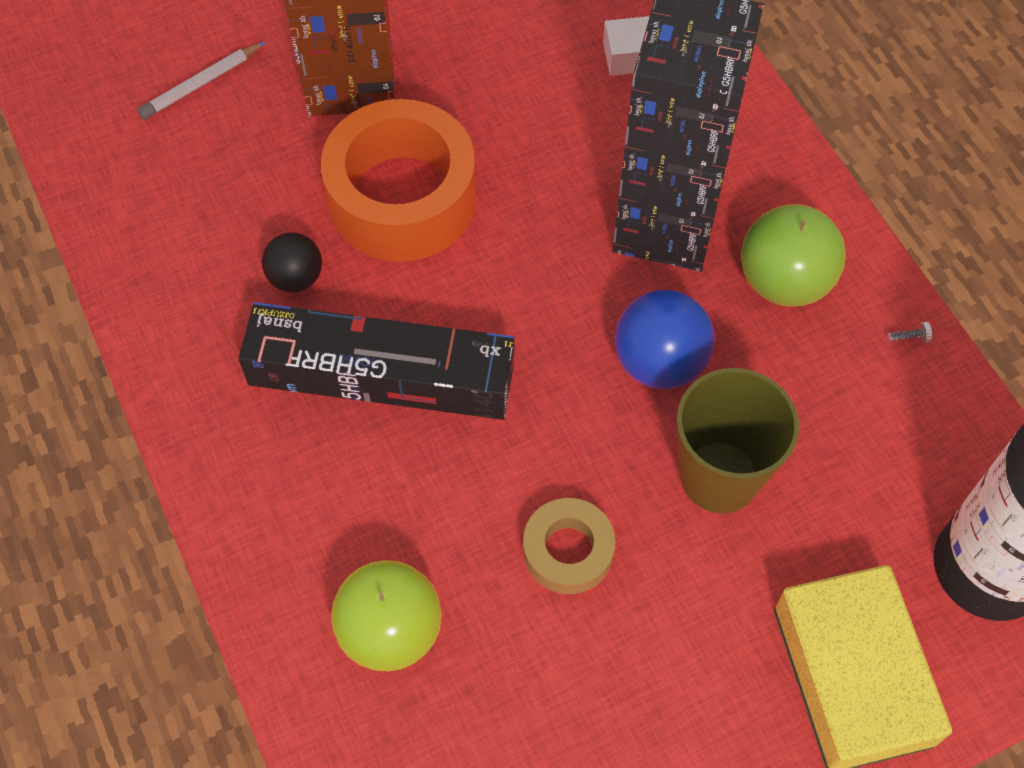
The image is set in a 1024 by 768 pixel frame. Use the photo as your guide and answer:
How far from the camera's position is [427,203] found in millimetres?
987

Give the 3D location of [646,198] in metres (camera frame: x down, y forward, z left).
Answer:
(-0.127, 0.954, -0.092)

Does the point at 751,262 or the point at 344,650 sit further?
the point at 751,262

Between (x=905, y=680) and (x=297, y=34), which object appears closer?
(x=905, y=680)

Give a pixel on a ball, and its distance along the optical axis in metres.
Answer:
(664, 339), 0.919 metres

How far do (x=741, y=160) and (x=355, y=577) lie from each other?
17.63 inches

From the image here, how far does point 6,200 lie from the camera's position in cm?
188.4

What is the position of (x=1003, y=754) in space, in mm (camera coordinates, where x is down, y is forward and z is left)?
(411, 1547, -546)

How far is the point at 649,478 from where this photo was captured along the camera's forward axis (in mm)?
943

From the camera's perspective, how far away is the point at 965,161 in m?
1.91

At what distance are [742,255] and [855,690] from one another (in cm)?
31.5

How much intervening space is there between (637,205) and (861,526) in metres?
0.27

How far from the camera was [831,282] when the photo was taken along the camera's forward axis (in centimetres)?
96.6

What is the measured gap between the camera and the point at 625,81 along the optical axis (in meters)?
1.10

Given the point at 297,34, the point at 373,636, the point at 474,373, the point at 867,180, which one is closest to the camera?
the point at 373,636

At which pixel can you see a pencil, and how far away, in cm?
[196,81], 108.6 cm

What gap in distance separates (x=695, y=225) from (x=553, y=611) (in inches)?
11.18

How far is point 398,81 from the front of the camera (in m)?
1.10

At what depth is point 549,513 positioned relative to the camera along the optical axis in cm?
91.1
